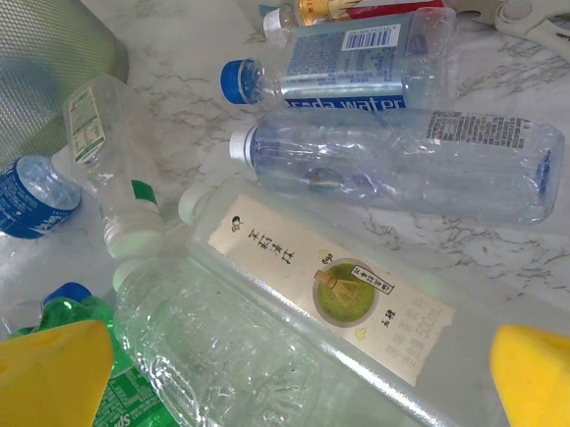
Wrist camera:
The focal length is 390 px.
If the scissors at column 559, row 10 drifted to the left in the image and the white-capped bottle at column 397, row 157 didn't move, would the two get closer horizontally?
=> yes
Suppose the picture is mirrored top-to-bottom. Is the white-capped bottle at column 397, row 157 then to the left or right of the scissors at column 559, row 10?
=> left
